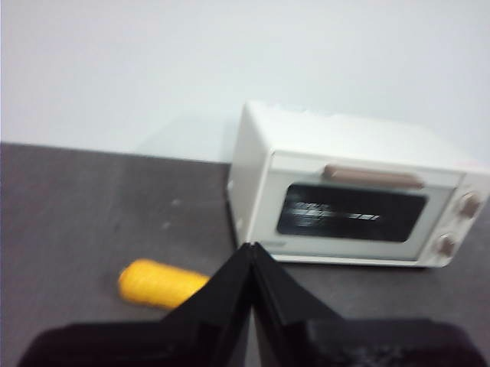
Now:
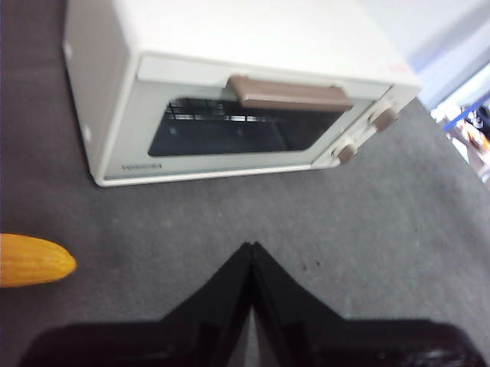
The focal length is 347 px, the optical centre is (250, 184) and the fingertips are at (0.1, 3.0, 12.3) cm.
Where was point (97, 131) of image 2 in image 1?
[245, 215]
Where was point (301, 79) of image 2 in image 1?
[379, 168]
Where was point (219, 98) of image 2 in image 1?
[320, 183]
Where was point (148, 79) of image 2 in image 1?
[276, 170]
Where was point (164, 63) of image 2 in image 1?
[286, 158]
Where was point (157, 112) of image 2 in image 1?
[281, 195]
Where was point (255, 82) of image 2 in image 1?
[343, 168]
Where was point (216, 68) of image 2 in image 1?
[317, 160]
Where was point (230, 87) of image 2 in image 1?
[326, 173]
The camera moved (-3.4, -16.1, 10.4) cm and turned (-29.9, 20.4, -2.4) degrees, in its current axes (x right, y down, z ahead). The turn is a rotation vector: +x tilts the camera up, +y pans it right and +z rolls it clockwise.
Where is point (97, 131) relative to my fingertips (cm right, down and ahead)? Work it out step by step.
In image 1: (245, 215)
Lens distortion: small
Corrected for the turn = (245, 215) rotated by (29.9, -20.4, 2.4) degrees = (107, 13)
Disparity in y = 13 − 131 = -118 px
Pixels from centre = 13 − 184 = -171 px
Depth = (focal length × move down − pixels from centre × move ahead) / disparity = (347 × (-16.1) − (-171) × 10.4) / (-118) = (-5586.7 − (-1778.4)) / (-118) = -3808.3 / (-118) = 32.3 cm
Right of the camera = (x − centre x) × depth / focal length = (97 − 250) × 32.3 / 347 = -14.2 cm
Down from the camera = (y − centre y) × depth / focal length = (131 − 184) × 32.3 / 347 = -4.9 cm
Offset = (right, down, depth) − fingertips = (-14.2, -4.9, 32.3) − (0.1, 3.0, 12.3) = (-14.3, -7.9, 20.0) cm
Is that point where the fingertips would close? no
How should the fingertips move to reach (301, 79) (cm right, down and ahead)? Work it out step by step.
In image 1: (379, 168)
Lens distortion: small
Corrected for the turn = (379, 168) rotated by (29.9, -20.4, 2.4) degrees = (262, -27)
Disparity in y = -27 − 79 = -106 px
Pixels from centre = -27 − 184 = -211 px
Depth = (focal length × move down − pixels from centre × move ahead) / disparity = (347 × (-16.1) − (-211) × 10.4) / (-106) = (-5586.7 − (-2194.4)) / (-106) = -3392.3 / (-106) = 32.0 cm
Right of the camera = (x − centre x) × depth / focal length = (301 − 250) × 32.0 / 347 = 4.7 cm
Down from the camera = (y − centre y) × depth / focal length = (79 − 184) × 32.0 / 347 = -9.7 cm
Offset = (right, down, depth) − fingertips = (4.7, -9.7, 32.0) − (0.1, 3.0, 12.3) = (4.6, -12.7, 19.7) cm
Is that point where the fingertips would close? no
